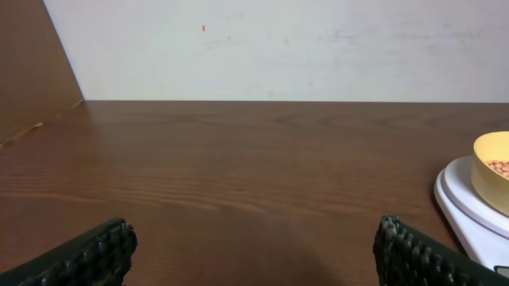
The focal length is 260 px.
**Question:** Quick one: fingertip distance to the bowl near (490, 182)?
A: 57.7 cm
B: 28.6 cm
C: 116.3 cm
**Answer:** B

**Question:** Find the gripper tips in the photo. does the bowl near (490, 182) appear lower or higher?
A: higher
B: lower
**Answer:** A

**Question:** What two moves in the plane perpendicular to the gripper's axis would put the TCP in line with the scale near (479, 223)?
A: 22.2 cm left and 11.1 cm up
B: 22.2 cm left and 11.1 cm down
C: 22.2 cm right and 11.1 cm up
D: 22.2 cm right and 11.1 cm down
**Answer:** D

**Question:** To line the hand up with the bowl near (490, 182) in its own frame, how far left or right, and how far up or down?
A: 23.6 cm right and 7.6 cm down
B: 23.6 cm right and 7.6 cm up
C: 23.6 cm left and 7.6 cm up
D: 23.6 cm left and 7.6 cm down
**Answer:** A

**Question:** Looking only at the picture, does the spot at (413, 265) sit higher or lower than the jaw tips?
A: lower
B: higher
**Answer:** A

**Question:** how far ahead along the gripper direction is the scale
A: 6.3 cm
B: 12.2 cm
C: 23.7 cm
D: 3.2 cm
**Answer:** B

